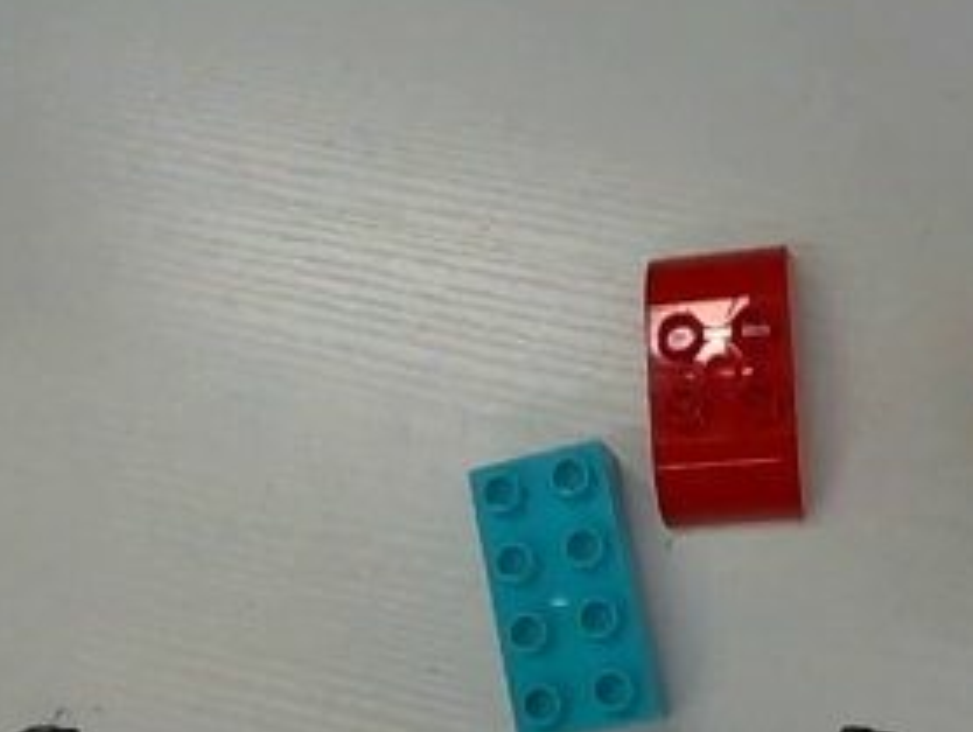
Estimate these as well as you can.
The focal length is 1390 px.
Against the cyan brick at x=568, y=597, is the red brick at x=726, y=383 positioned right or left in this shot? Right
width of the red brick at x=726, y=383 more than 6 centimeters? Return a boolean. False
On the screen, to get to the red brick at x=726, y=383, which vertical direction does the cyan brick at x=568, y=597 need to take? Up
